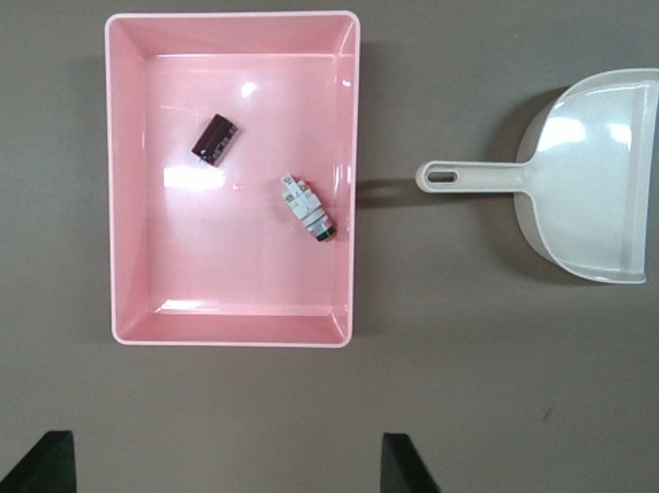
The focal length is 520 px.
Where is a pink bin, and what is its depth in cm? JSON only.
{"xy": [217, 265], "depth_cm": 61.6}
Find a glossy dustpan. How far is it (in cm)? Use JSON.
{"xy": [577, 177], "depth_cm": 58.7}
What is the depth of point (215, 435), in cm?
63.8
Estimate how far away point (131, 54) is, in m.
0.555
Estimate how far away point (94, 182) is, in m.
0.611
